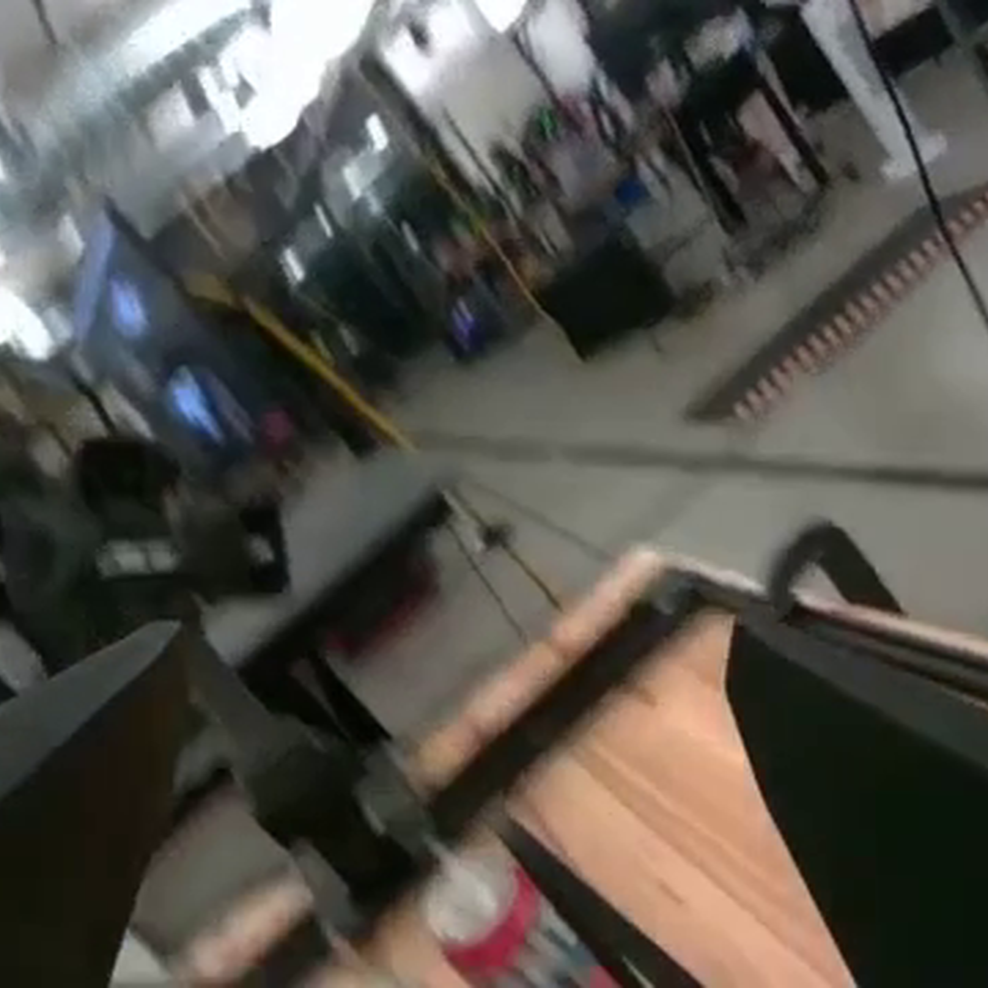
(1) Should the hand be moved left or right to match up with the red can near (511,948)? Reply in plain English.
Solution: Compared with the jaws, the red can near (511,948) is off to the right.
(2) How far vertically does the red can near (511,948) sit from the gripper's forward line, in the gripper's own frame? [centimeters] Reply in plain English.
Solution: Viewed through the wrist-mounted camera, the red can near (511,948) is displaced vertically from the gripper's boresight by 31.3 cm down.
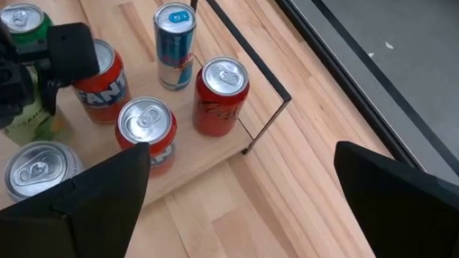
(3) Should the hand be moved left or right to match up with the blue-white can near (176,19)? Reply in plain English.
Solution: Compared with the jaws, the blue-white can near (176,19) is off to the left.
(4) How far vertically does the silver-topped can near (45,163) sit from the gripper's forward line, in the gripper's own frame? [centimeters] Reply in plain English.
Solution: Viewed through the wrist-mounted camera, the silver-topped can near (45,163) is displaced vertically from the gripper's boresight by 9.4 cm down.
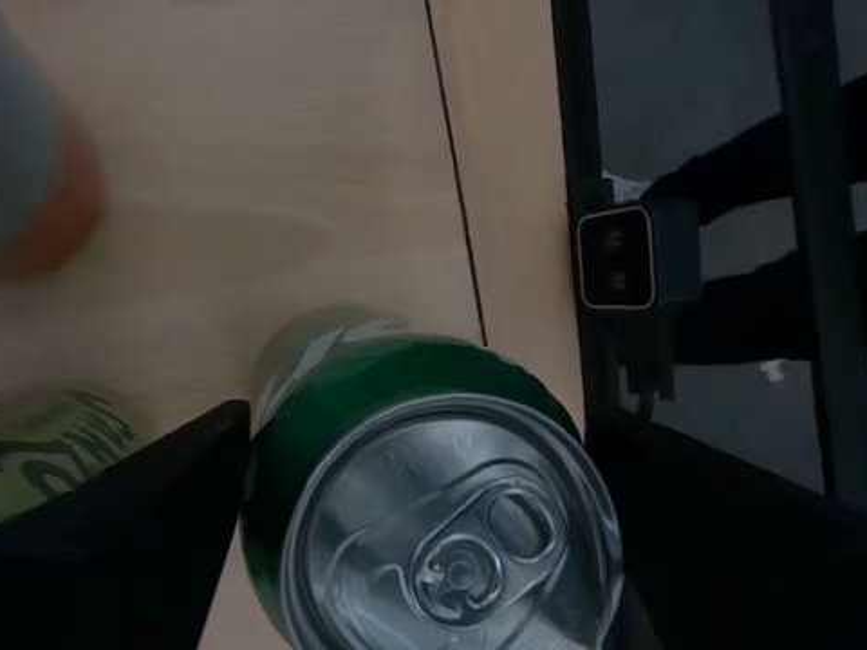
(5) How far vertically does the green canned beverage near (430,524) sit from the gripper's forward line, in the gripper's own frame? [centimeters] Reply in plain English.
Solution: Viewed through the wrist-mounted camera, the green canned beverage near (430,524) is displaced vertically from the gripper's boresight by 0.4 cm down.
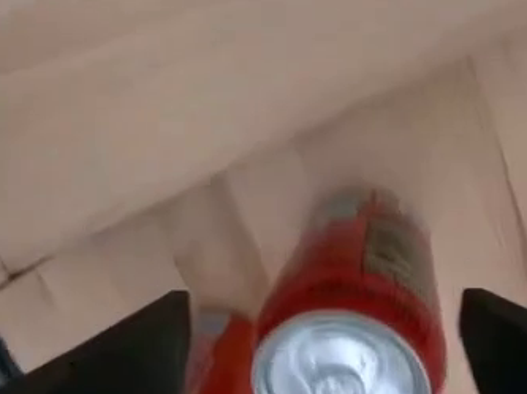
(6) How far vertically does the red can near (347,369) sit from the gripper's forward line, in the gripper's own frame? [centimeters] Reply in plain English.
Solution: Viewed through the wrist-mounted camera, the red can near (347,369) is displaced vertically from the gripper's boresight by 3.9 cm down.
